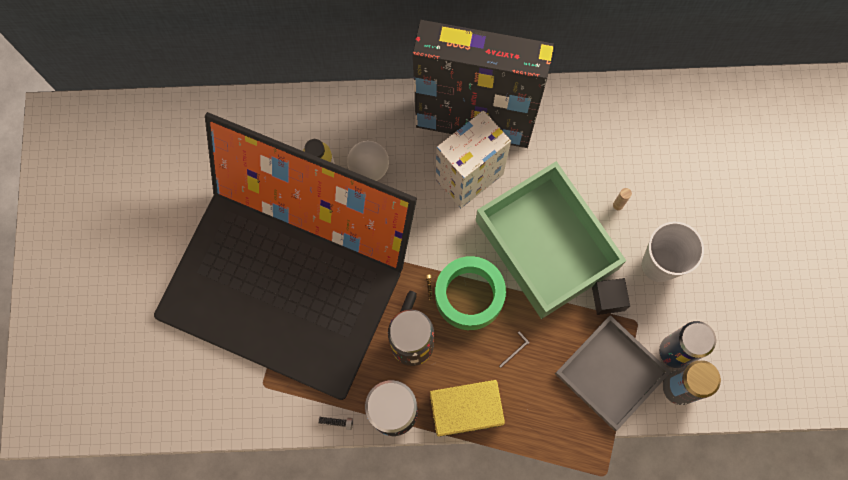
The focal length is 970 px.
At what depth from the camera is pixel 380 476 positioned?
7.522 feet

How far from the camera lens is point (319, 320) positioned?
1.514 meters

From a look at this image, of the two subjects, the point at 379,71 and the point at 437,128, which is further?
the point at 379,71

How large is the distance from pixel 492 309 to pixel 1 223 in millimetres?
1534

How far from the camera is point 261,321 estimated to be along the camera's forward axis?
1.515 meters

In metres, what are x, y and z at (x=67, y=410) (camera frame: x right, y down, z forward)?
(-0.550, 0.263, 1.496)

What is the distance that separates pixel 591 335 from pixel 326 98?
1.914ft

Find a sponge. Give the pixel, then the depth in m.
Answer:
[467, 408], 1.458 m

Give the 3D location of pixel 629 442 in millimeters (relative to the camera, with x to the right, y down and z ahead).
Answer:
(489, 482, 2307)

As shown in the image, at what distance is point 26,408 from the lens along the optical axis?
1.497 m

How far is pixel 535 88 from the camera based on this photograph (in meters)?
1.360

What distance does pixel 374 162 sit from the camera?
1525mm

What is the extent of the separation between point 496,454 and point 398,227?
1.041 metres

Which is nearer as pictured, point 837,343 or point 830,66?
point 837,343

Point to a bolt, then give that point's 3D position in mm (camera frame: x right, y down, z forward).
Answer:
(337, 422), at (-132, 278, 1474)

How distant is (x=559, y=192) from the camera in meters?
1.572

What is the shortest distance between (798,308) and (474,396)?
1.748 ft

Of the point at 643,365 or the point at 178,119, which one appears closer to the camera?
the point at 643,365

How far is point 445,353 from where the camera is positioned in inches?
59.53
